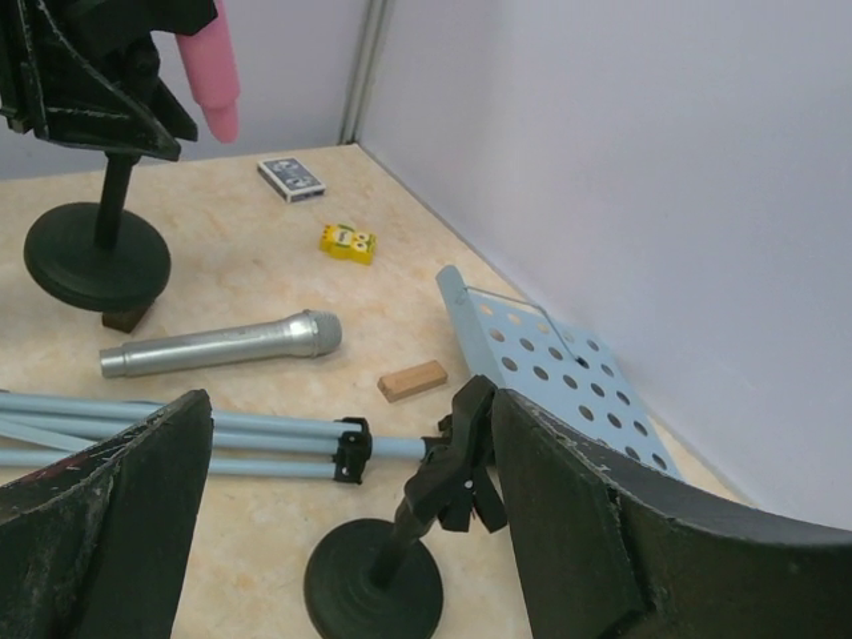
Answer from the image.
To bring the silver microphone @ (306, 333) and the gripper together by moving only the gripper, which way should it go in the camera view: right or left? left
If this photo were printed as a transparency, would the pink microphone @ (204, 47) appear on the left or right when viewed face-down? right
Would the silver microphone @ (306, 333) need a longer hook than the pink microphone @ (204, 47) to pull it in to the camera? yes
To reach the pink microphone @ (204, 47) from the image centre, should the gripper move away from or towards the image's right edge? away from
